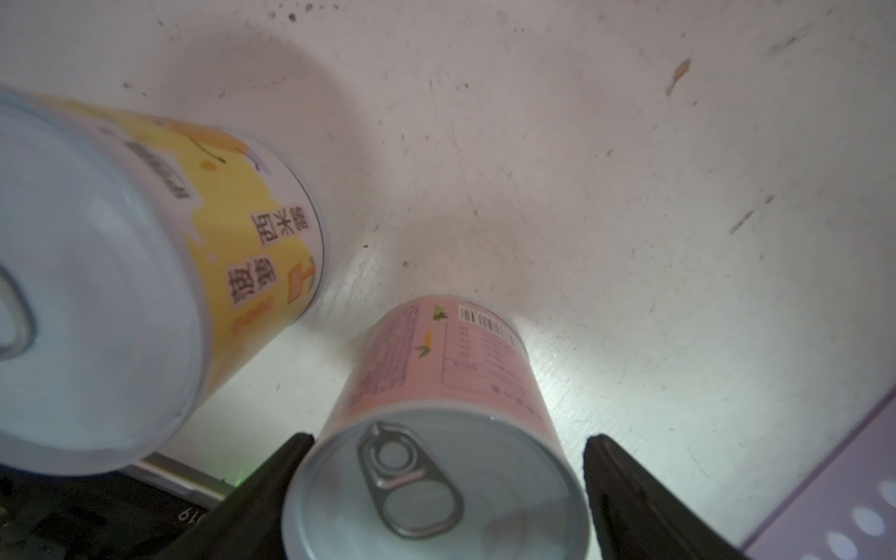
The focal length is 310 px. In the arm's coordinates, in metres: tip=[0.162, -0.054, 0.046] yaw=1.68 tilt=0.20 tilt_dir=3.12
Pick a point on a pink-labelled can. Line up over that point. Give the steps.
Pink-labelled can: pixel (434, 473)
Going straight down, the gripper lands at: (449, 452)
Gap right in the picture ≈ -0.004 m
Gap up in the picture ≈ 0.013 m (as if seen from straight overhead; perspective puts the point's pixel below the landing spot)
Picture right, in the arm's axes = (cos(yaw), sin(yaw)) = (cos(1.68), sin(1.68)) = (-0.109, 0.994)
Picture up, in the arm's axes = (-sin(yaw), cos(yaw)) = (-0.994, -0.109)
Move = gap right · picture right + gap up · picture up = -0.004 · (-0.109, 0.994) + 0.013 · (-0.994, -0.109) = (-0.012, -0.005) m
Target = tip + move = (0.162, -0.054) + (-0.012, -0.005) = (0.150, -0.059) m
Distance to move = √((-0.012)² + (-0.005)²) = 0.013 m
Lined up before the move (within 0.02 m)? 0.013 < 0.02, so yes
